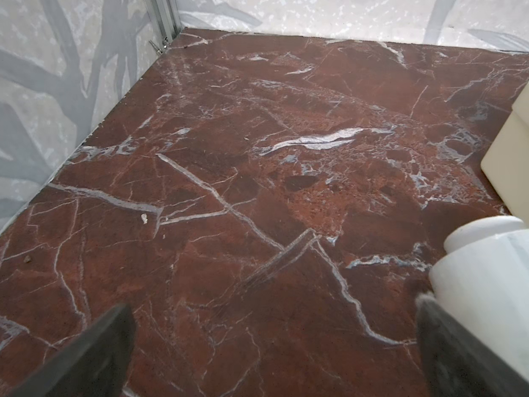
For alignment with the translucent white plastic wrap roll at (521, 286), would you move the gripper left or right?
right
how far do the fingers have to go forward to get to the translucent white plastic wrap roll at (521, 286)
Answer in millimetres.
17 mm
